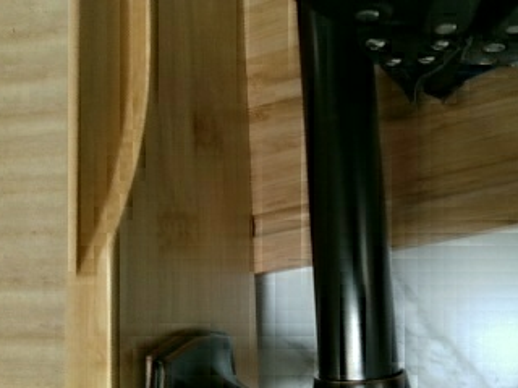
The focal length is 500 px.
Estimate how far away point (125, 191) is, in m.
0.12
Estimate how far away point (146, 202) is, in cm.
13.0
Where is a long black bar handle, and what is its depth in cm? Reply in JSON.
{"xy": [355, 309], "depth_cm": 12.6}
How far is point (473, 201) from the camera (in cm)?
19.3
